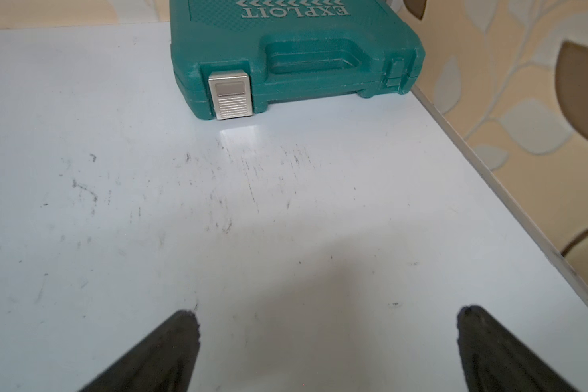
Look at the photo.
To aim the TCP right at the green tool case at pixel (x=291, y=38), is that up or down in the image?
up
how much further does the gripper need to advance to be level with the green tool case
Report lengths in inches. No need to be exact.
9
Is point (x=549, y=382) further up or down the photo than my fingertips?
Down.
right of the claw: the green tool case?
No.
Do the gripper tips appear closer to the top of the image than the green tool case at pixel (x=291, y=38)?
No.
